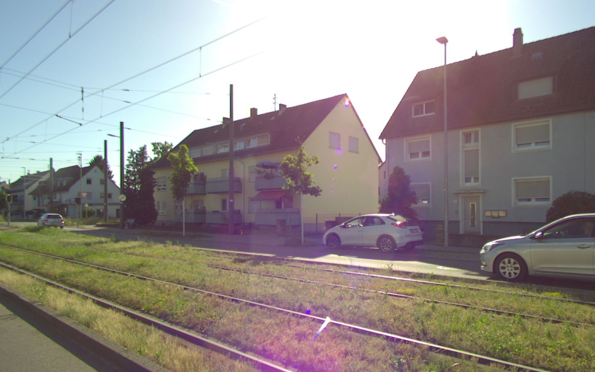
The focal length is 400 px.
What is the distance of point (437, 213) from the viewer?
23.1m

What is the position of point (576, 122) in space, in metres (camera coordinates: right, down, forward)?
(13.35, -2.97, 18.34)

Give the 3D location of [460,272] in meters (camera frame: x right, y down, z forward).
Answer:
(4.48, 2.31, 10.60)

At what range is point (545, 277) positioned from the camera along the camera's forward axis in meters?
7.59

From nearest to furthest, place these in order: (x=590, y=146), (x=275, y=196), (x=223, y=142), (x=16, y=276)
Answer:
(x=16, y=276) < (x=590, y=146) < (x=275, y=196) < (x=223, y=142)

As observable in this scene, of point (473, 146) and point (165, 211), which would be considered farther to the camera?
point (165, 211)

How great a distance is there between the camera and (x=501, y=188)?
2057 cm

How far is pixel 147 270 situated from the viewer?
10.4 meters

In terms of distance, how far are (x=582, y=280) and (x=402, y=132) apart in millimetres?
18781

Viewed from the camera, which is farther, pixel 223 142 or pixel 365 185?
pixel 223 142

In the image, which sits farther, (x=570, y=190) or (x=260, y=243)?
(x=260, y=243)

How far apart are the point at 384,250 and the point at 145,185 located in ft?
113

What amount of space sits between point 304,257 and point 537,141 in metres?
13.8

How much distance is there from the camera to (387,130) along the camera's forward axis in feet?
86.2

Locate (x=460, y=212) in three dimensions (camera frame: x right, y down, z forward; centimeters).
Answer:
(931, 145, 2208)

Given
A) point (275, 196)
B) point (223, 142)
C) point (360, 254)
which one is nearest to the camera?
point (360, 254)

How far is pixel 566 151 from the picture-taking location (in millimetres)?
18571

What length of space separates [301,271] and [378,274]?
214 centimetres

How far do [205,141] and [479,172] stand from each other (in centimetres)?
3349

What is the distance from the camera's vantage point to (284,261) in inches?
527

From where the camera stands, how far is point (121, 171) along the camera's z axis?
39.5m

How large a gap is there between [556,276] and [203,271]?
316 inches

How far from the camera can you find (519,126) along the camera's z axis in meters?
20.2
